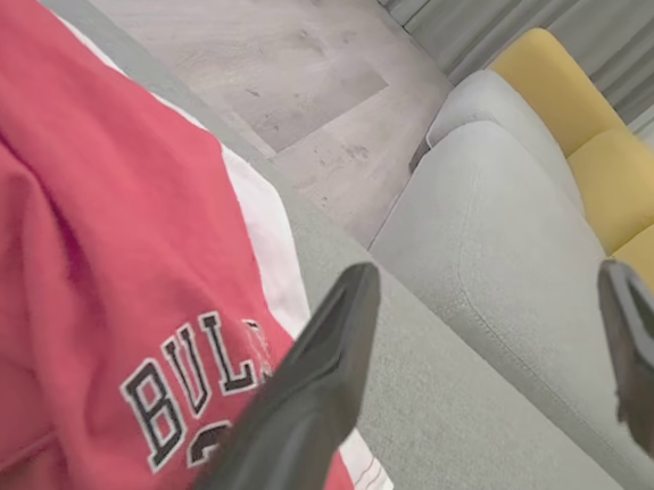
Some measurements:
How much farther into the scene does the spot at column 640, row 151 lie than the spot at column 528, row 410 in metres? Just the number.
1.530
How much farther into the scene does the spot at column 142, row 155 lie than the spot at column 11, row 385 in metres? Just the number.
0.041
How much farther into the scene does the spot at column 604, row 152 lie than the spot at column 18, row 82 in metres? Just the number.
2.038
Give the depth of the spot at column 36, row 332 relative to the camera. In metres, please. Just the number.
0.141
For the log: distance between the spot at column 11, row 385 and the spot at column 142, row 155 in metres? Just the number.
0.075
